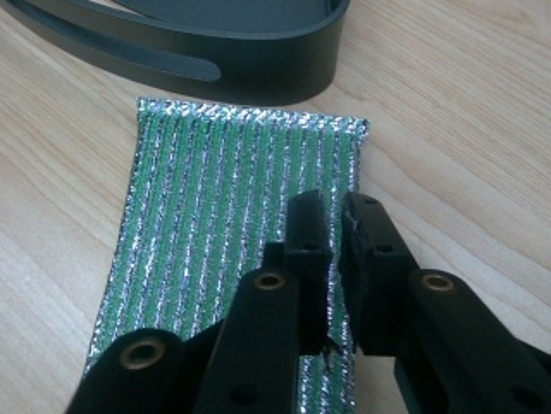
the dark fan-shaped slotted rack located at 188,43 depth value	5 in
deeper of point 538,90 and point 238,199	point 538,90
viewer distance to point 114,52	6 in
point 173,230 depth	5 in
point 264,100 camera distance	6 in
camera-to-point 298,159 distance	5 in
